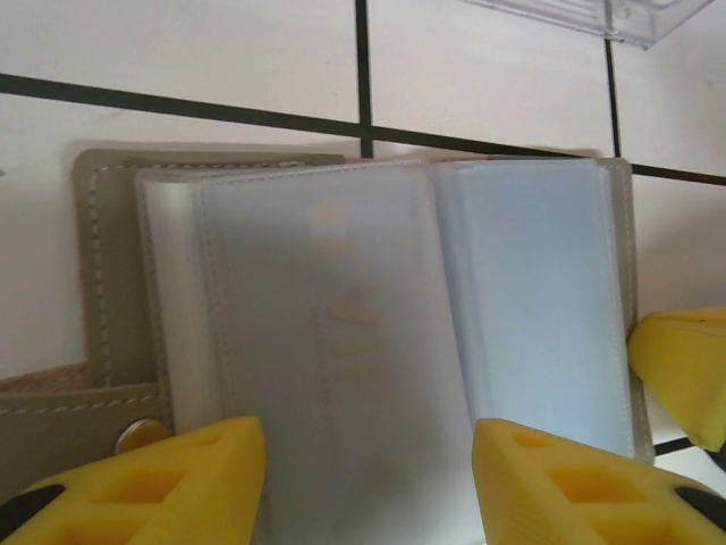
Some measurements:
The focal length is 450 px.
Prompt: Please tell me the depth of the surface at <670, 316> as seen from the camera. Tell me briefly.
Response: Roughly 147 mm from the viewpoint.

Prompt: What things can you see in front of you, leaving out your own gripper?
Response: an open wallet-like holder with cloudy plastic sleeves, a clear plastic container, a yellow object, and a tiled floor

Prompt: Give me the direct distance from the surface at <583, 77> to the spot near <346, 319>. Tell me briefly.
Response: Approximately 125 mm.

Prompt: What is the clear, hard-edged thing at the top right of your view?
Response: part of a clear plastic container

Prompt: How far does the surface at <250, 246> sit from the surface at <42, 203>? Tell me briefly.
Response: ~41 mm

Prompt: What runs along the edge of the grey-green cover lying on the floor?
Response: a line of light stitching

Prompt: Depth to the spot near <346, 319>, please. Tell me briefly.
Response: Somewhere near 102 mm.

